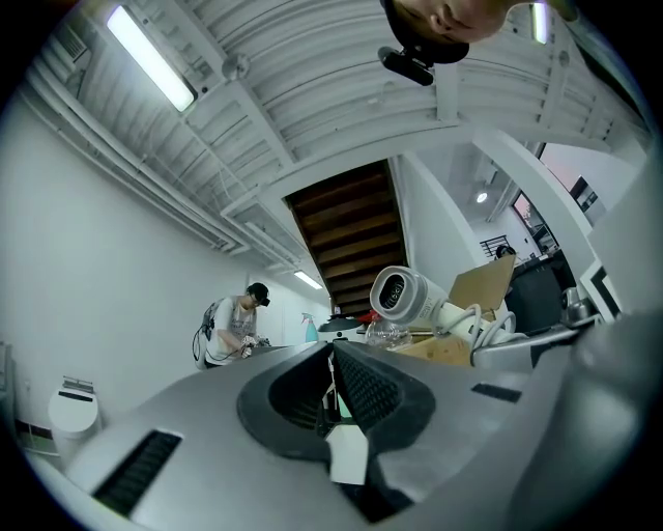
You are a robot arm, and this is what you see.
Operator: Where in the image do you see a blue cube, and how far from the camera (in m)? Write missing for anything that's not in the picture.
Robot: missing
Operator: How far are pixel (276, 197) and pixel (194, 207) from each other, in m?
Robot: 0.97
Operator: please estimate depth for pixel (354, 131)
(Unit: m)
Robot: 1.30
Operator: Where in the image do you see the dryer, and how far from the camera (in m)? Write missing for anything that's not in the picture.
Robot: (412, 296), 0.15 meters
